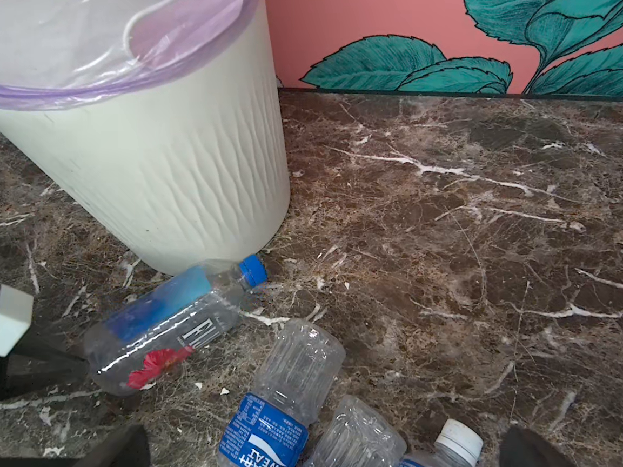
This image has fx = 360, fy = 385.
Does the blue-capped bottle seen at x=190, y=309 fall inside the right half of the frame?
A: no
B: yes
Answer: A
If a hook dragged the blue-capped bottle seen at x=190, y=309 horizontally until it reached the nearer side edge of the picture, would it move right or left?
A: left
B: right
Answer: A
